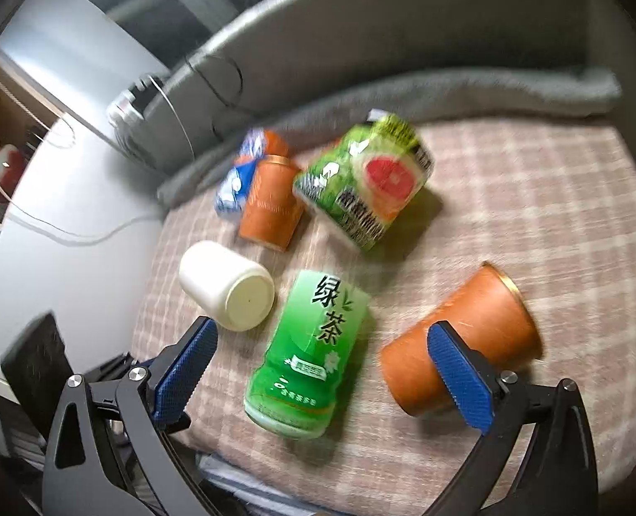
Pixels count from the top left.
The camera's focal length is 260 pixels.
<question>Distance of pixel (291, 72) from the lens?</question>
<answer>From where the picture was taken, pixel (291, 72) is about 261mm away.</answer>
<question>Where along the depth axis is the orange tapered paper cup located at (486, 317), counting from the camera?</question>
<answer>The orange tapered paper cup located at (486, 317) lies at roughly 99mm from the camera.</answer>
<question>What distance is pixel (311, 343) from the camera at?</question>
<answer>The distance from the camera to pixel (311, 343) is 157mm.</answer>
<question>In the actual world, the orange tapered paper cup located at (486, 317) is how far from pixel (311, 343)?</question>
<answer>Pixel (311, 343) lies at a distance from the orange tapered paper cup located at (486, 317) of about 104mm.</answer>
